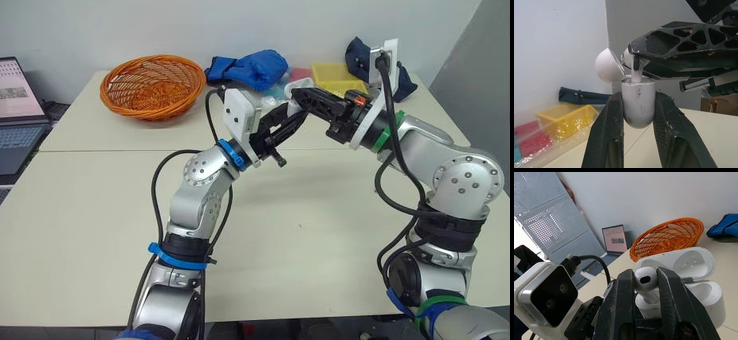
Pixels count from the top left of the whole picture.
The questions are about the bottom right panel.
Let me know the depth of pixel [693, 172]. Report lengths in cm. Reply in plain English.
The distance from the camera to pixel [693, 172] is 57.2 cm.

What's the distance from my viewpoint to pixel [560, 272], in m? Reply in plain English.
The distance from the camera to pixel [560, 272] is 0.145 m.

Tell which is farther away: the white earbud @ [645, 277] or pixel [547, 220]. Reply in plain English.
As for the white earbud @ [645, 277] and pixel [547, 220], the farther away is pixel [547, 220].

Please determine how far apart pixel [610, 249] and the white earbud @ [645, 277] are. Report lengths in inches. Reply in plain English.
Between pixel [610, 249] and the white earbud @ [645, 277], the distance is 43.5 in.

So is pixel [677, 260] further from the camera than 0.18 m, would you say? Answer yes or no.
No

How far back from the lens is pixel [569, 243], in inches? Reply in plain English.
Along the camera's viewing axis, pixel [569, 243] is 57.7 in out.

